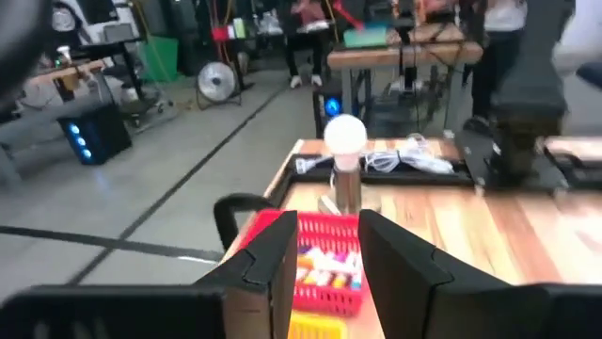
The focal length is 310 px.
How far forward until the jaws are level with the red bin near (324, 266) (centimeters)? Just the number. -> 20.3
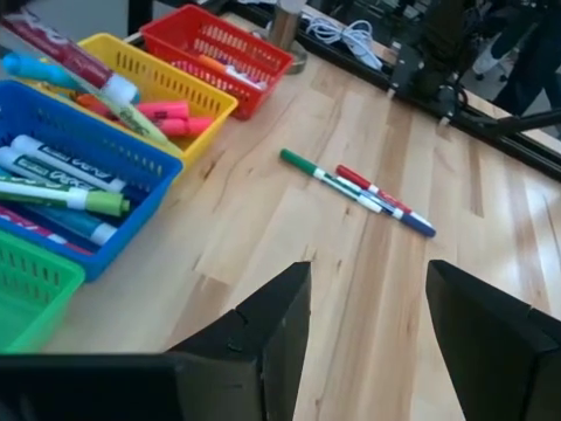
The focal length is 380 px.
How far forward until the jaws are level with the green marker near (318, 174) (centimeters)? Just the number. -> 34.1
